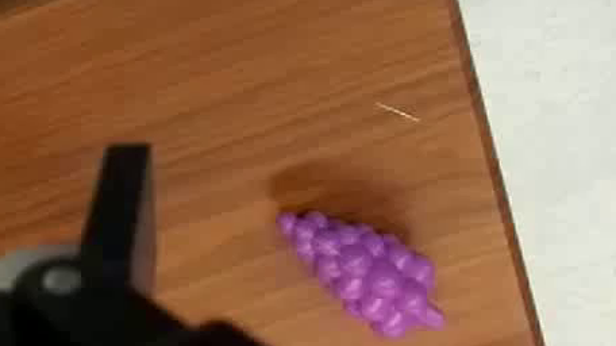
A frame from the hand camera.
The object referred to as the purple toy is roughly 8.6 cm long.
The estimated width of the purple toy is 3.4 cm.
Measured from the camera, the purple toy is 42.4 cm away.
